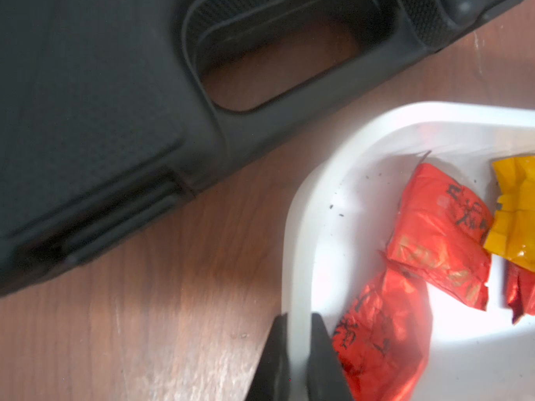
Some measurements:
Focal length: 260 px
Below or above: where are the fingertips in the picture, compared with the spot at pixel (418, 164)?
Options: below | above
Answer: below
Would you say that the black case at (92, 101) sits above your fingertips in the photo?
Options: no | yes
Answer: yes
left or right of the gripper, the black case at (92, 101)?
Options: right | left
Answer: left
